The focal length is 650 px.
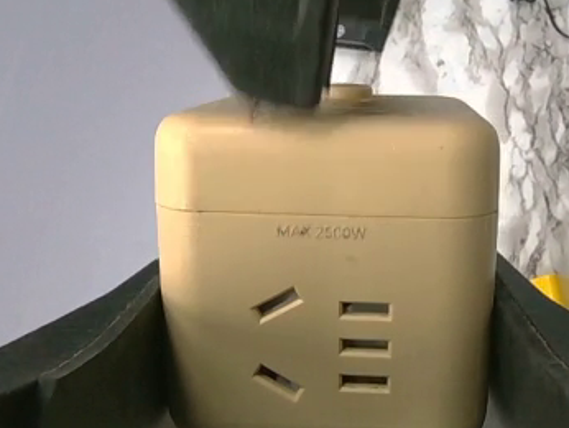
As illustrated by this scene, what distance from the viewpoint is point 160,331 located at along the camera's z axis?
0.116 meters

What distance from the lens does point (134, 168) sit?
68.9 centimetres

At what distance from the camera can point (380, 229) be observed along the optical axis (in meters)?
0.100

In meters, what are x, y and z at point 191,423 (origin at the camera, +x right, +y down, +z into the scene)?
(-0.015, 0.036, 0.114)

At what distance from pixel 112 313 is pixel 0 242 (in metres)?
0.555

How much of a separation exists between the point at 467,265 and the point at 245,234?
36 millimetres

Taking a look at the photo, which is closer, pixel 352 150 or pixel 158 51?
pixel 352 150

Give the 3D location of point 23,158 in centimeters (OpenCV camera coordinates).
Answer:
(-23.7, -5.2, 62.0)

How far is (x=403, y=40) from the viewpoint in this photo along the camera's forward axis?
1.864 feet

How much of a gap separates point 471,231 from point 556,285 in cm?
28.2

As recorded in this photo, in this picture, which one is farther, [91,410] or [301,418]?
[301,418]

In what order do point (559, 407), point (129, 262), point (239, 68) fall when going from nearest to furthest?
point (559, 407), point (239, 68), point (129, 262)

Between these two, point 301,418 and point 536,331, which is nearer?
point 536,331

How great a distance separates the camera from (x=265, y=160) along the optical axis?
0.100 meters

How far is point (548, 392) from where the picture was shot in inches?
3.01

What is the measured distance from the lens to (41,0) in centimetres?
62.0

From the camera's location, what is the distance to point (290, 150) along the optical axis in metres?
0.099

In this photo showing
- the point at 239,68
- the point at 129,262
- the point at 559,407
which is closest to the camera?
the point at 559,407

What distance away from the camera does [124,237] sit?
0.687 metres

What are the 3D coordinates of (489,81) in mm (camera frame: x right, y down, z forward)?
(159, -103, 483)

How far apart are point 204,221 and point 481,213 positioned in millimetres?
44

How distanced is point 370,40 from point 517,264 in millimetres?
257
